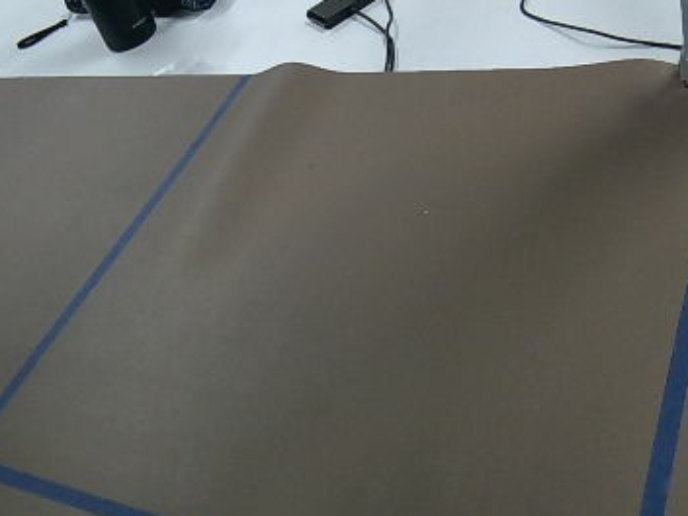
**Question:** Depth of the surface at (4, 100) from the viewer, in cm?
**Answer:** 90.0 centimetres

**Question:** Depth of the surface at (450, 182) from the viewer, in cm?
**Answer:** 60.1 centimetres

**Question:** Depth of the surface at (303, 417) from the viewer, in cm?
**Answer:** 50.2 centimetres

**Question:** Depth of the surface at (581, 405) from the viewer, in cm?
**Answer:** 45.6 centimetres

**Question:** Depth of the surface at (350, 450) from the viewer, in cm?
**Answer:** 47.8 centimetres

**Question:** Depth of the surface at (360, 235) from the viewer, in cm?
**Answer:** 59.2 centimetres

